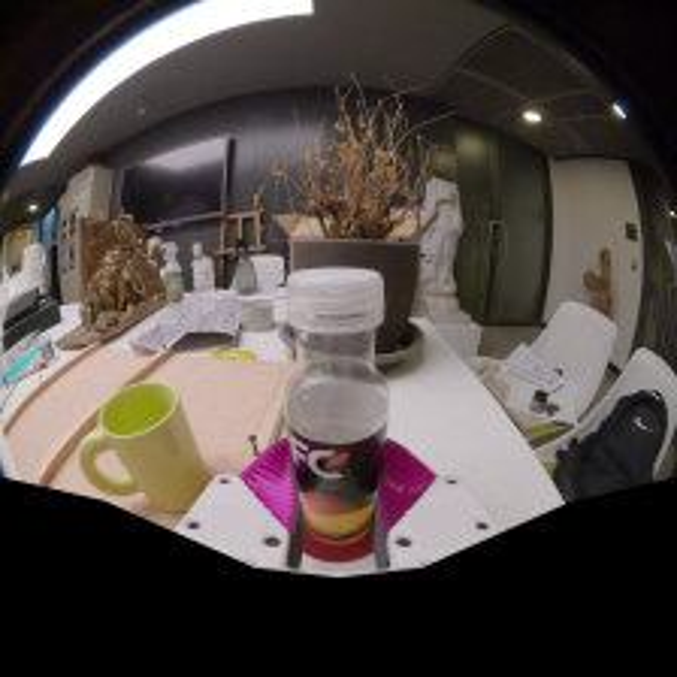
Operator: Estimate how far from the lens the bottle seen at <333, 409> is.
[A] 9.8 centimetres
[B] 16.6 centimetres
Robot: A
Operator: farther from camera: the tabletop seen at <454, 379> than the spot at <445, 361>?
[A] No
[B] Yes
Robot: A
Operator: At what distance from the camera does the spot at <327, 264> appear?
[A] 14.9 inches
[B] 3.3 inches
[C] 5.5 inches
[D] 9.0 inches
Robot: A
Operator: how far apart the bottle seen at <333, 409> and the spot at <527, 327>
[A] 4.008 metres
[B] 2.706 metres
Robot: A
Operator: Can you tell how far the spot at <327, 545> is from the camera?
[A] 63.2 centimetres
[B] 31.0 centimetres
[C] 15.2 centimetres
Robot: C
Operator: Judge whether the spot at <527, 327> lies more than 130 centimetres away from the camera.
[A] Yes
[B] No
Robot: A
